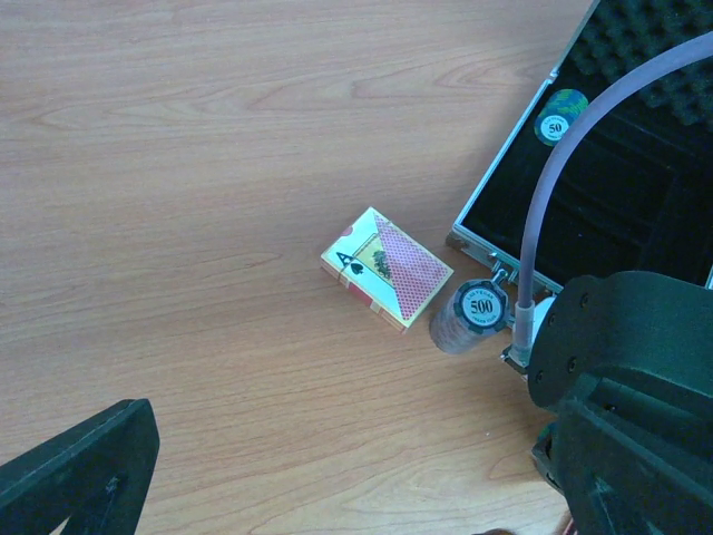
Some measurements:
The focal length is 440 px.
Which way must you shift to be aligned with the pink-white card pack at pixel column 387, row 268: left or right? Answer in JSON.
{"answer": "right"}
Let me know the depth of the pink-white card pack at pixel column 387, row 268. [cm] Answer in JSON.
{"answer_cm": 35.3}
